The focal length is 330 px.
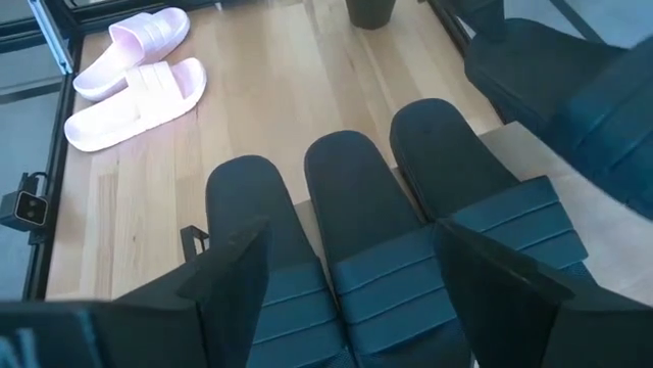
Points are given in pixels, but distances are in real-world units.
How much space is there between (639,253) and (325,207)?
0.265m

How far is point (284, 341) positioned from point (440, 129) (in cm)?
23.5

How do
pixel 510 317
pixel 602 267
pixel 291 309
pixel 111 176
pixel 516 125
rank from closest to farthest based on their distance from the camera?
1. pixel 510 317
2. pixel 291 309
3. pixel 602 267
4. pixel 516 125
5. pixel 111 176

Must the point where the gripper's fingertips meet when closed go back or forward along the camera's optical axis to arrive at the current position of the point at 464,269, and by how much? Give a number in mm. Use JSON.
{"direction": "back", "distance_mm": 24}

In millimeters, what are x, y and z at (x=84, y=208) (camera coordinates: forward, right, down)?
(507, -380, 39)

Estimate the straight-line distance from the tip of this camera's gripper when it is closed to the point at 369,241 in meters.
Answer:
0.155

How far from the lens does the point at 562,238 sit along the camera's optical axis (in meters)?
0.233

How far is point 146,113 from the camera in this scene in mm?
551

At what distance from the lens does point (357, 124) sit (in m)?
0.535

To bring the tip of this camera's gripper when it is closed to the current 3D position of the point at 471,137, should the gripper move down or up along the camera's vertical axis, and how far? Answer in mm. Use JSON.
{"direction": "up", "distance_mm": 61}

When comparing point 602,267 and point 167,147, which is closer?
point 602,267

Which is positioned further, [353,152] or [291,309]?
[353,152]

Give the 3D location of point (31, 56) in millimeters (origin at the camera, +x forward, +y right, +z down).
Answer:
(681, -622, -264)

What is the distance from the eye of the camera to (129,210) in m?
0.497

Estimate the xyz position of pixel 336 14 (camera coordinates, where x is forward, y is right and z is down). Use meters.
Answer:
(0.664, 0.018, -0.342)

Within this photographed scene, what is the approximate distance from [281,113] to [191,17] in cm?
35.0

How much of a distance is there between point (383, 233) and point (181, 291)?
0.217 m

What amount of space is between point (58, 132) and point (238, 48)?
356 millimetres

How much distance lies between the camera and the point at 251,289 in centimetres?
8.4

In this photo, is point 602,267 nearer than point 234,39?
Yes

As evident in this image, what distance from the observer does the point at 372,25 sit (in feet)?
2.061

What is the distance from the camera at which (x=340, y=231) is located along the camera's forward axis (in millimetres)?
269

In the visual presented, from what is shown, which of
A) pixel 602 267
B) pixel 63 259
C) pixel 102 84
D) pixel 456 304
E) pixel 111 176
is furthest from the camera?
pixel 102 84

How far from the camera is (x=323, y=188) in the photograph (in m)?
0.292

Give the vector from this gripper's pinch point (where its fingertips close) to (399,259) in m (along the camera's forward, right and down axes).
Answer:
(0.123, 0.041, 0.035)

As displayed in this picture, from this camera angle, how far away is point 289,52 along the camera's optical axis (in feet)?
2.047

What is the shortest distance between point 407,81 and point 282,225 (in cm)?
39.9
